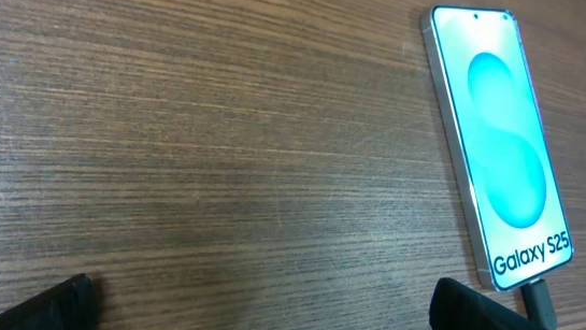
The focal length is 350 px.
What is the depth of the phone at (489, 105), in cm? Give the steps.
Real size ≈ 14.4 cm
Endpoints: (466, 7), (530, 279)
Size in pixels = √((530 - 466)² + (279 - 7)²) = 279 px
Depth = focal length × real size / size in pixels = 350 × 14.4 / 279 = 18.1 cm
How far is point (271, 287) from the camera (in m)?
0.125
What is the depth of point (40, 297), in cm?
7.7
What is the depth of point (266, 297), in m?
0.123
